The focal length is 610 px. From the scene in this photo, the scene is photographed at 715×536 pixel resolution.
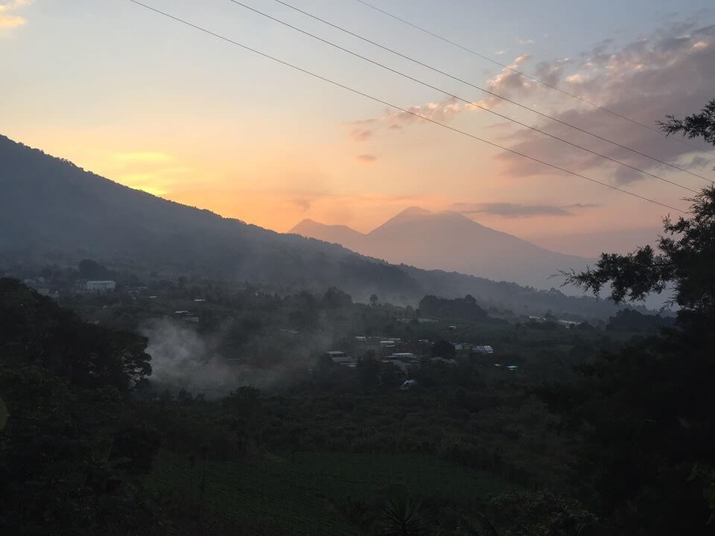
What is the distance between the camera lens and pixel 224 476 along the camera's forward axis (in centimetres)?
2772

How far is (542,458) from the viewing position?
36906 mm

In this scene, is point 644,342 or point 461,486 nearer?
point 644,342

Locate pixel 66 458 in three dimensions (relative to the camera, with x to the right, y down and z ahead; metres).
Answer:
(-6.02, 3.94, 12.55)

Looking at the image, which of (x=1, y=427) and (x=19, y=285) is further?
(x=19, y=285)

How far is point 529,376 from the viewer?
64.9 metres

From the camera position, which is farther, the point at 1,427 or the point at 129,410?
the point at 129,410

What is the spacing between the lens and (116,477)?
16.5 meters

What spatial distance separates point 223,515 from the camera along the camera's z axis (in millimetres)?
20094

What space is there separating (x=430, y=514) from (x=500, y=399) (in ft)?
110

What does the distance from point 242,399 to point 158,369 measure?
89.7 feet

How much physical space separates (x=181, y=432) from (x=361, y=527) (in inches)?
547

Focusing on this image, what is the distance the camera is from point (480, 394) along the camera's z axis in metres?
55.4

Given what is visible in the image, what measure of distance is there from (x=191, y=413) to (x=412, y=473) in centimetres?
1384

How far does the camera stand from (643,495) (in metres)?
13.2

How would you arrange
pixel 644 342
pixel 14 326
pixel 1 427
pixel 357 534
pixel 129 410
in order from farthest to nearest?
pixel 14 326 → pixel 129 410 → pixel 357 534 → pixel 644 342 → pixel 1 427

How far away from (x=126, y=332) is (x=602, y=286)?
31450 millimetres

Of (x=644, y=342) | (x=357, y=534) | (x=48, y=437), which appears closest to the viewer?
(x=48, y=437)

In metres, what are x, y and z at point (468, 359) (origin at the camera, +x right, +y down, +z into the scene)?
(13.59, 11.21, 74.50)

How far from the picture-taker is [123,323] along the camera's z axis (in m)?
74.5

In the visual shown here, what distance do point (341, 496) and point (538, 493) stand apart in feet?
45.3

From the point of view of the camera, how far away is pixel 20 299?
1361 inches

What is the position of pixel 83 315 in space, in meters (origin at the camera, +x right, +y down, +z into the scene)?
(-34.39, 5.93, 75.94)
